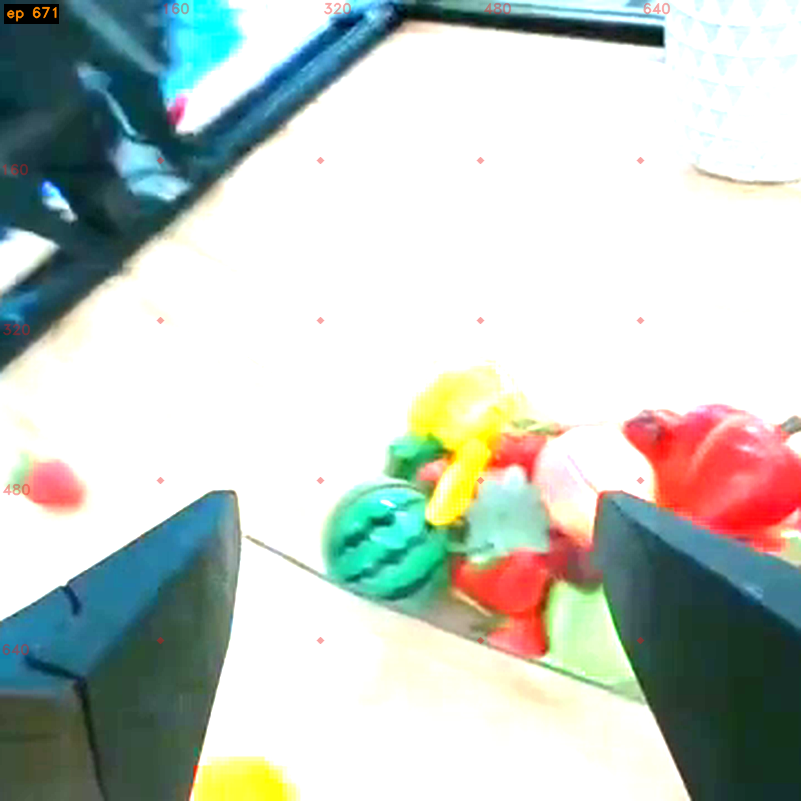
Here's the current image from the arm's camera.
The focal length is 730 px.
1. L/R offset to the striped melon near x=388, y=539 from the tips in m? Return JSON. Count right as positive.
{"right_m": -0.002}
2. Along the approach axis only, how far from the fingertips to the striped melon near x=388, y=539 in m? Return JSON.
{"answer_m": 0.182}
